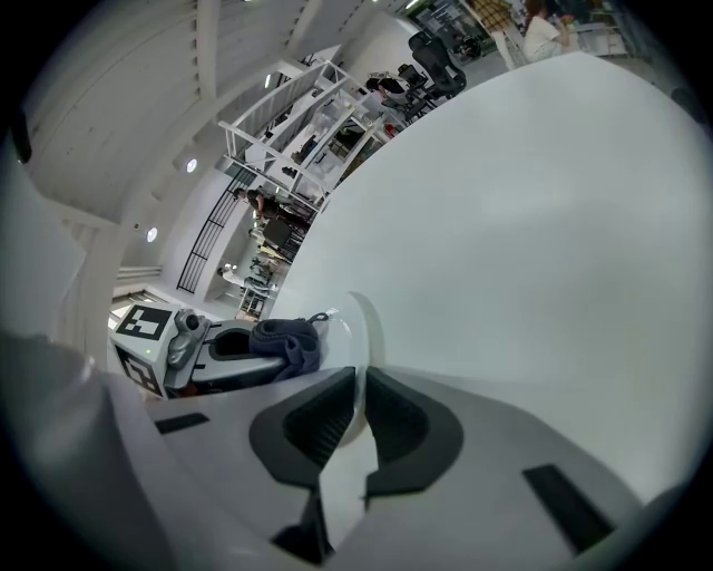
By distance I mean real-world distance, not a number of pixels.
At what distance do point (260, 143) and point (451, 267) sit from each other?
2.163 meters

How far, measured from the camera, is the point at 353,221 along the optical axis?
29.9 cm

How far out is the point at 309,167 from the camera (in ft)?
5.263

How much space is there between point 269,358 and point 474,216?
0.748 feet

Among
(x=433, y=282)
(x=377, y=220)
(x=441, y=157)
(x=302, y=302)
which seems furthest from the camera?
(x=302, y=302)

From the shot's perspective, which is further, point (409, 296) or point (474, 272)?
point (409, 296)

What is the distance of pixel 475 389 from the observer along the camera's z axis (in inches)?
3.27

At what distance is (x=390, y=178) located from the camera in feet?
0.820

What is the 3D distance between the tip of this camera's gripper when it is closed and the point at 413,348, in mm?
49

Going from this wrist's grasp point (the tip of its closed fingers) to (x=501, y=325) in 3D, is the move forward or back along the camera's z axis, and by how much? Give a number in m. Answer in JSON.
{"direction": "back", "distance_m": 0.032}

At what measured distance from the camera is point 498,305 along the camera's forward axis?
0.262 feet

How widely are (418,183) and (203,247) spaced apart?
7.993 meters

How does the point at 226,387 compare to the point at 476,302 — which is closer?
the point at 476,302

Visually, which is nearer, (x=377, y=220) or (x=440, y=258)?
(x=440, y=258)

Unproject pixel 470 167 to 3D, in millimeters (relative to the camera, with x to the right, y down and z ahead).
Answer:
(111, -117, 127)

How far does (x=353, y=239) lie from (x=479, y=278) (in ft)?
0.686

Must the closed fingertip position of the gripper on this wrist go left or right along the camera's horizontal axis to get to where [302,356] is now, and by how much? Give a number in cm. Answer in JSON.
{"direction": "left", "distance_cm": 5.0}

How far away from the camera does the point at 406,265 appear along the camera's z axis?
0.157 meters

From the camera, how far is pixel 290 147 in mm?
1860

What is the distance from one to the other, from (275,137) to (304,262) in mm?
1858

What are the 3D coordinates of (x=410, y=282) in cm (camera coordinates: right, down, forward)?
(4.6, -0.3, 14.5)

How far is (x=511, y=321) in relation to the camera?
0.071 meters

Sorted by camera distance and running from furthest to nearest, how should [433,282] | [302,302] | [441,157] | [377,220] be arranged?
[302,302]
[377,220]
[441,157]
[433,282]

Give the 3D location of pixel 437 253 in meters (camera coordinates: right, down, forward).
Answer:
(0.066, -0.027, 0.132)

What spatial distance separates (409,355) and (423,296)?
4.7cm

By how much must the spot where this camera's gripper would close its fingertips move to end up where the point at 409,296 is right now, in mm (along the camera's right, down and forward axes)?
(50, -44, 32)

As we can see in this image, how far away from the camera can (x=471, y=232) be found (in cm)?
11.1
